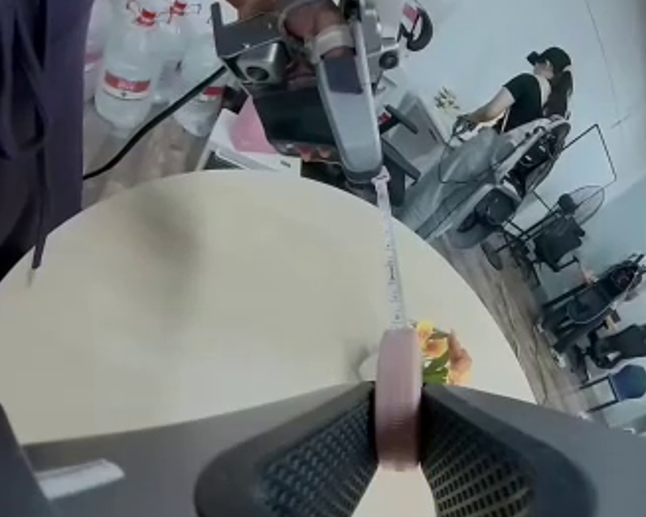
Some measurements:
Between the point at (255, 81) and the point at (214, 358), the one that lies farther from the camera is the point at (214, 358).
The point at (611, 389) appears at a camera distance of 231.9 centimeters.
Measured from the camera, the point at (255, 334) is 36.0 centimeters away.
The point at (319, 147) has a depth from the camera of 22.1 centimeters.
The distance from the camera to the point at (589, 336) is 266.7 centimeters.
